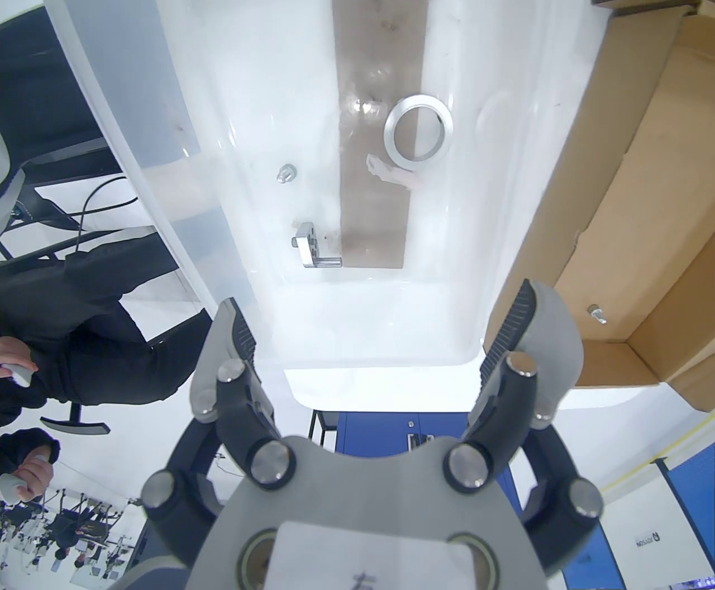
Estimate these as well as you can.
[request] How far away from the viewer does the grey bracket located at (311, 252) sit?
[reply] 9.5 in.
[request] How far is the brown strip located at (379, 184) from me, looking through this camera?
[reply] 8.8 in.
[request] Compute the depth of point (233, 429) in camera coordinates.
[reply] 2.7 in.
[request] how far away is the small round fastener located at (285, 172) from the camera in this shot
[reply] 8.2 in.
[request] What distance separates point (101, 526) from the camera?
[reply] 151.3 in.
